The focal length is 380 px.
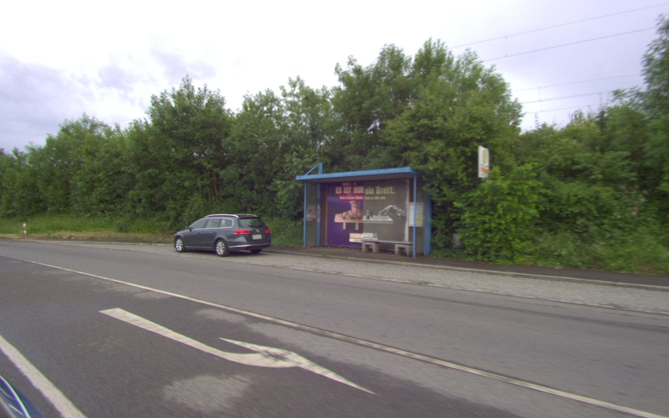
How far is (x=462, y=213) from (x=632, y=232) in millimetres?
4351

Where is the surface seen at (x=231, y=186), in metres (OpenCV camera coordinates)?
(-5.88, -1.23, 21.46)

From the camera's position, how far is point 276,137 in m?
18.1

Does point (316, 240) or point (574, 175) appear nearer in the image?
point (574, 175)

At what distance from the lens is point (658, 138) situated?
10.6 m

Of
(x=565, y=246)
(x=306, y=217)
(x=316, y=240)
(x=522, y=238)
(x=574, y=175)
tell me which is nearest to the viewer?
(x=565, y=246)

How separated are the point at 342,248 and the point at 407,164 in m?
4.12

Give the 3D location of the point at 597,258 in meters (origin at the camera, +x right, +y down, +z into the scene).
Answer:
(7.05, 1.30, 10.47)

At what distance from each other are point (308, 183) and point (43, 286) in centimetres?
1014

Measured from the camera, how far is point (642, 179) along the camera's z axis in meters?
12.2

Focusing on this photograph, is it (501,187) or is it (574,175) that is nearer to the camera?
(501,187)

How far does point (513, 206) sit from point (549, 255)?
1.64 m

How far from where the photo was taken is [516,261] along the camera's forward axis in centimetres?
1124

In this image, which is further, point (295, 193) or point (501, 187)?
point (295, 193)

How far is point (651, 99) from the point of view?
1088 centimetres

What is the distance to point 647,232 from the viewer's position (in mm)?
10297

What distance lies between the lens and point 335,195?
15625mm

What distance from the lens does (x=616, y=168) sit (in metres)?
10.9

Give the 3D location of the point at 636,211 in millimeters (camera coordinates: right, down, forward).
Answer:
(8086, 72, 10522)

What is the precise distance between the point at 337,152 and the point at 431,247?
21.9 feet

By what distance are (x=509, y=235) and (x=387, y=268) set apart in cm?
366

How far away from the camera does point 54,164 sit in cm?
3088

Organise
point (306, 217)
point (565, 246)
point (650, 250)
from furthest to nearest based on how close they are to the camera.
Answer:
point (306, 217)
point (565, 246)
point (650, 250)
